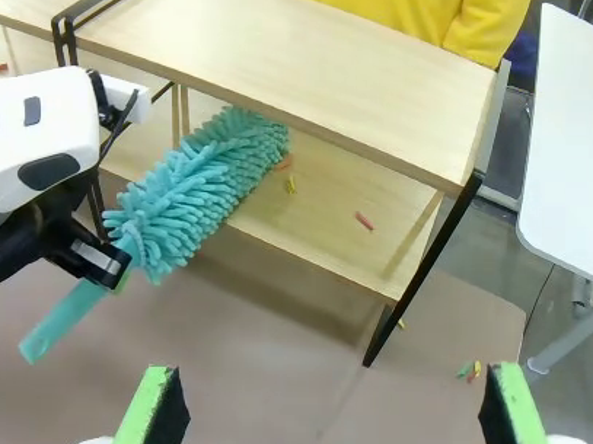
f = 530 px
Query: How do the spot at (379, 334) and the spot at (383, 15) compare, which is closer to the camera?
[A] the spot at (383, 15)
[B] the spot at (379, 334)
Result: B
Query: How do the spot at (2, 171) and the spot at (469, 258) compare, which is closer to the camera?
[A] the spot at (469, 258)
[B] the spot at (2, 171)
Result: B
Query: How do the spot at (341, 252) and the spot at (38, 160) compare, which is closer to the camera?
[A] the spot at (38, 160)
[B] the spot at (341, 252)
Result: A
Query: Give me the depth of the spot at (415, 393).
[A] 335 millimeters
[B] 613 millimeters
Result: B
Query: How distant is the spot at (38, 160) from the spot at (379, 334)?
[A] 292 millimeters
[B] 199 millimeters
[C] 629 millimeters
[D] 429 millimeters
Result: D
Query: Find the distance between the spot at (383, 15) and the spot at (415, 393).
[A] 516 millimeters
[B] 1098 millimeters
Result: A
